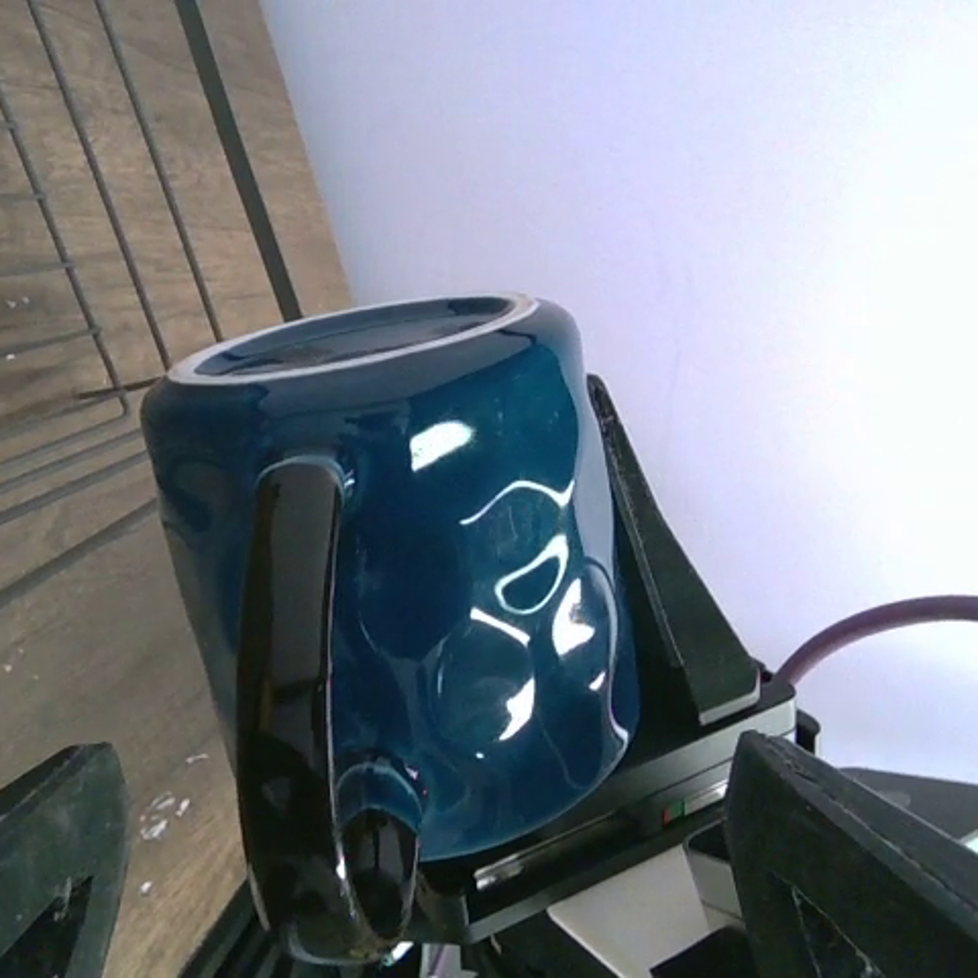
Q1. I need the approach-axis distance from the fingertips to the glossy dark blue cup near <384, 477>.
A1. 3.7 centimetres

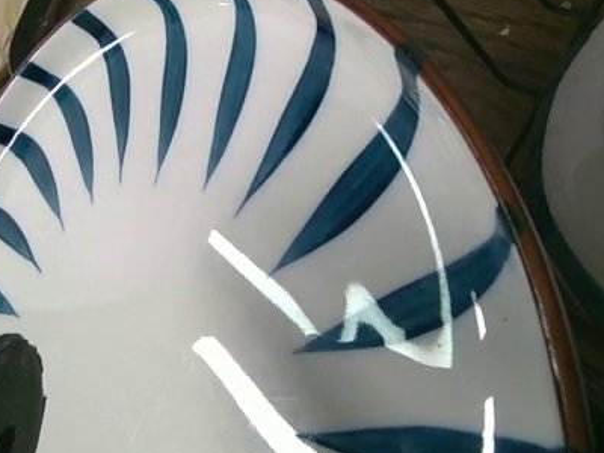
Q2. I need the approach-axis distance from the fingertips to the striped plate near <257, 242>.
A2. 4.2 centimetres

